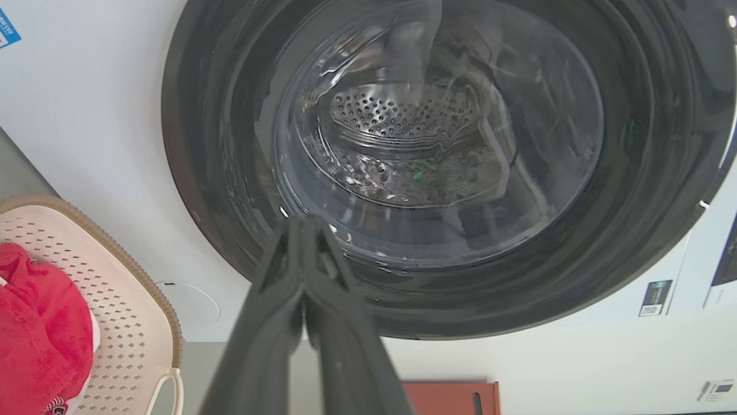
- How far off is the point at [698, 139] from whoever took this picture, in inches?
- approx. 14.0 in
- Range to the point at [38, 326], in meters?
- approx. 0.370 m
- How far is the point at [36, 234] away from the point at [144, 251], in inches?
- approx. 7.5 in
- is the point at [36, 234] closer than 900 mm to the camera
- yep
